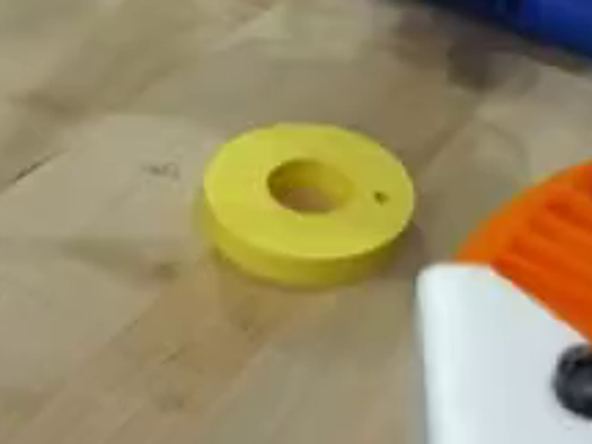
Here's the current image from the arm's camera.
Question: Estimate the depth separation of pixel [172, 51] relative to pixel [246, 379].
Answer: 15.9 centimeters

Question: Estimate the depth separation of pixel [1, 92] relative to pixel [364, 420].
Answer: 12.9 centimeters

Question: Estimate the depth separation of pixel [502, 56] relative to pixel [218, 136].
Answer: 7.9 centimeters

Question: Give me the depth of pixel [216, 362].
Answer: 36.9 centimeters

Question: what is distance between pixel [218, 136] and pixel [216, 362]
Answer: 13.6 centimeters

